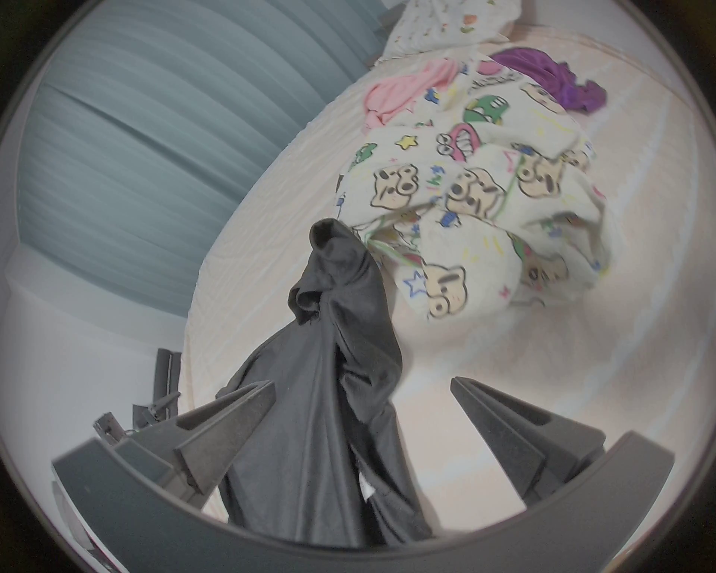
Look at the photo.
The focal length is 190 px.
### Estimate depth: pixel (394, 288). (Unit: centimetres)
18.2 cm

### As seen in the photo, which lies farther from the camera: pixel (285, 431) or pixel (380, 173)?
Pixel (285, 431)

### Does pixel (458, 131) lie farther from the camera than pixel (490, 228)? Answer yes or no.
Yes

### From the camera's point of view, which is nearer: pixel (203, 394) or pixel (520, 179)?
Pixel (520, 179)

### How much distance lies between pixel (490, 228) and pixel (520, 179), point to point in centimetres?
4.5 cm

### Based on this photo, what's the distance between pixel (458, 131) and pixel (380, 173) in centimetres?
9.0 cm

